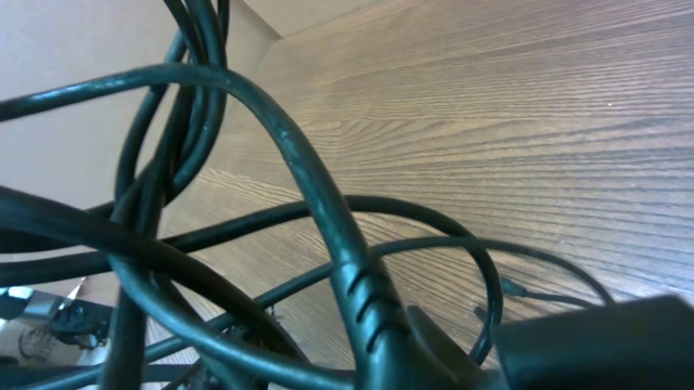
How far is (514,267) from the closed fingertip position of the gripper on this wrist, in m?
0.224

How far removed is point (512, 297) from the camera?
265mm

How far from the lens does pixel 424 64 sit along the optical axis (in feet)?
1.517

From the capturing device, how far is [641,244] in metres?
0.227

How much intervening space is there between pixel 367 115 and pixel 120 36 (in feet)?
1.912

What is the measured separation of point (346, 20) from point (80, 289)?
2.650 feet

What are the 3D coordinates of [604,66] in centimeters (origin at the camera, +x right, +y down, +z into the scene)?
(22.1, -10.8, 29.6)

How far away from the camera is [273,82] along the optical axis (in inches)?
31.37

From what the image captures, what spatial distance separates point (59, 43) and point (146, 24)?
0.164 meters

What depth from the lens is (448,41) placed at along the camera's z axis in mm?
448

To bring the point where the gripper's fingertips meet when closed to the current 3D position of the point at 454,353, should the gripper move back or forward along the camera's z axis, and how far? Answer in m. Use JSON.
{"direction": "back", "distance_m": 0.028}

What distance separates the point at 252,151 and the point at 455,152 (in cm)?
46.6

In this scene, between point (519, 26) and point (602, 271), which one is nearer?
point (602, 271)

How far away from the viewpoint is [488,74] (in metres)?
0.379

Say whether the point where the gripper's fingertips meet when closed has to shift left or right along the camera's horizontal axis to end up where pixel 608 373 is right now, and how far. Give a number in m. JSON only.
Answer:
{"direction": "right", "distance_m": 0.040}

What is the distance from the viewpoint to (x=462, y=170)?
0.347m

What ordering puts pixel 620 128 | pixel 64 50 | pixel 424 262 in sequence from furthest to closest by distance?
pixel 64 50 → pixel 424 262 → pixel 620 128

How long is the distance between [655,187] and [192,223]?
749 millimetres

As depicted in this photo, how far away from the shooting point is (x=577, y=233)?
255 millimetres

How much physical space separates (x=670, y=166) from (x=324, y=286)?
1.051ft

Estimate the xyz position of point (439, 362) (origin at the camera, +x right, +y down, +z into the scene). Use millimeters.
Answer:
(17, 31, 63)

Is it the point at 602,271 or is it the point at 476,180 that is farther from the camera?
the point at 476,180

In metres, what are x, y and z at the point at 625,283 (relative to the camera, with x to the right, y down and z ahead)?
(0.180, 0.058, 0.224)

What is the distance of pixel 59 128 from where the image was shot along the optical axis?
0.689 metres

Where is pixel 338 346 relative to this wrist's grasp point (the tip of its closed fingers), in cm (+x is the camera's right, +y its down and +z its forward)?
(-0.5, 11.9, 25.8)

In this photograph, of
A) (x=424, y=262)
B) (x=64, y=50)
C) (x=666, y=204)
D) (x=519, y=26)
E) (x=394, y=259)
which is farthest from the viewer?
(x=64, y=50)

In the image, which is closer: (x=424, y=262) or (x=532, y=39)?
(x=424, y=262)
